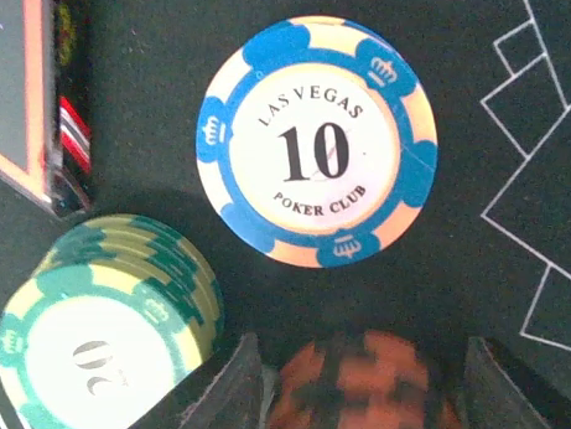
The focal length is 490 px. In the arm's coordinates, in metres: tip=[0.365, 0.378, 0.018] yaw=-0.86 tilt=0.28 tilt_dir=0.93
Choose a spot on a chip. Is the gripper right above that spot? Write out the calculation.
Chip: pixel (317, 139)
Where the gripper would land: (363, 362)
Error right in the image ~ -0.007 m
Error up in the image ~ 0.044 m
Image right, in the arm's axes = (cos(yaw), sin(yaw)) = (cos(-0.86), sin(-0.86)) = (0.652, -0.758)
Image up, in the arm's axes = (-sin(yaw), cos(yaw)) = (0.758, 0.652)
Move = error right * image right + error up * image up = -0.007 * (0.652, -0.758) + 0.044 * (0.758, 0.652) = (0.029, 0.034) m
New position = tip + move = (0.365, 0.378) + (0.029, 0.034) = (0.394, 0.412) m
Distance to move = sqrt(0.029**2 + 0.034**2) = 0.045 m
Lined up (within 0.02 m)? 0.045 >= 0.02, so no
